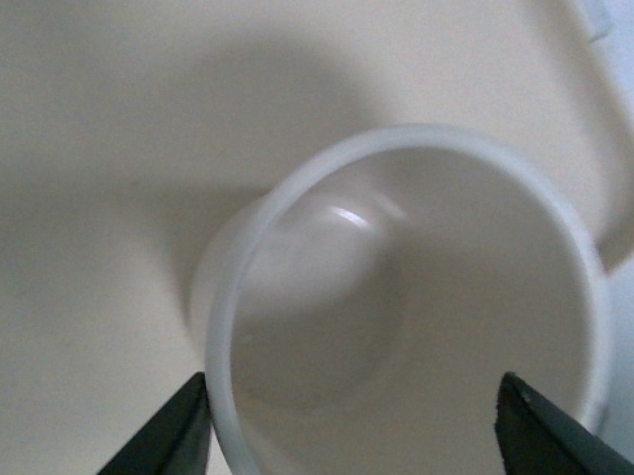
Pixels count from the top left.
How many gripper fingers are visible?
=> Two gripper fingers are visible.
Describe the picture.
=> A blurry close-up looks down into an empty whitish cup on a pale surface, with dark gripper fingertips at the bottom edge.
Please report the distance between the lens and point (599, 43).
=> 21.1 cm from the camera.
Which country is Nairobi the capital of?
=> Kenya
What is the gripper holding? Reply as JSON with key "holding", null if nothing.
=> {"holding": null}
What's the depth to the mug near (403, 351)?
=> Roughly 18.4 cm from the viewpoint.
